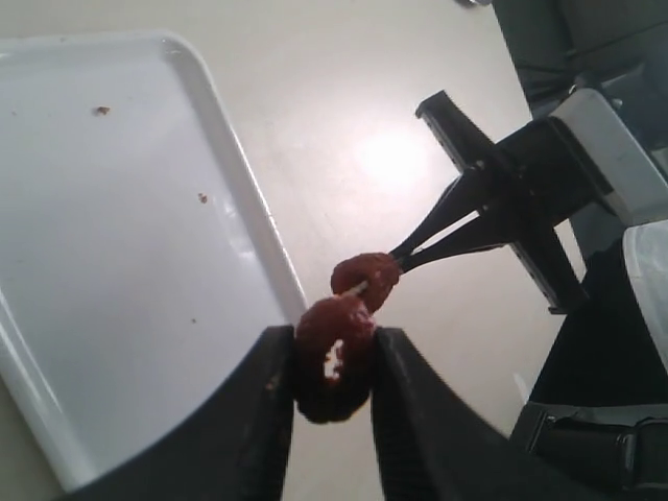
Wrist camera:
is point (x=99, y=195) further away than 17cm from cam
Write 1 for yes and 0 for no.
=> 1
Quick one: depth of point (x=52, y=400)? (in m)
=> 0.259m from the camera.
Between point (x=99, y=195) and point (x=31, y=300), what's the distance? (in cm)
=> Straight line: 6.8cm.
